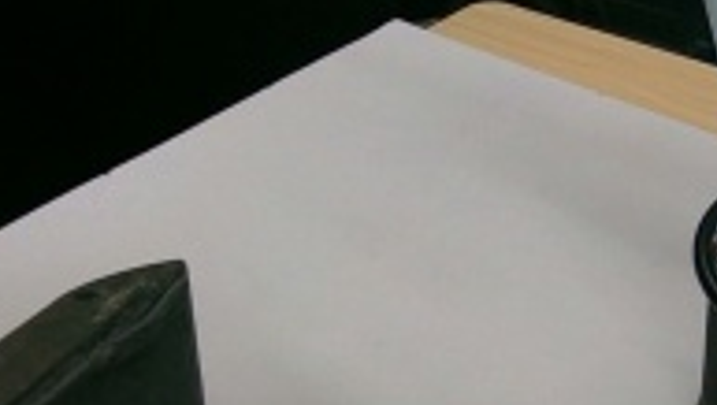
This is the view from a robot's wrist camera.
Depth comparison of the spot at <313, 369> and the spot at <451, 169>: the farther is the spot at <451, 169>.
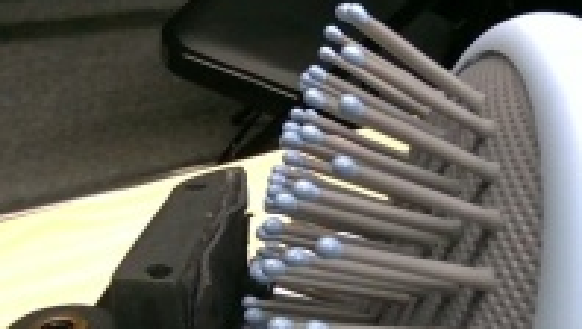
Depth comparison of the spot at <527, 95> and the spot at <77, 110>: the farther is the spot at <77, 110>.
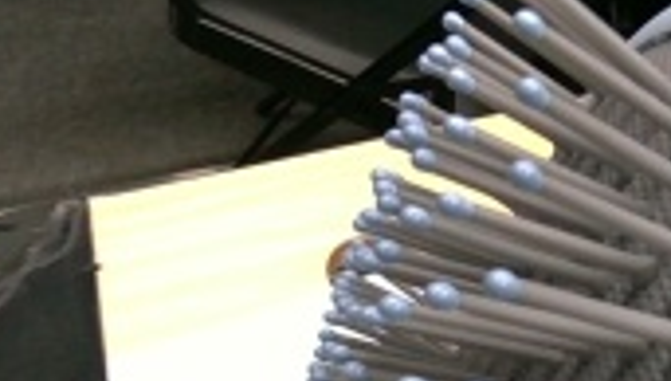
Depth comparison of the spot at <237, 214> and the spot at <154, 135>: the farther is the spot at <154, 135>.
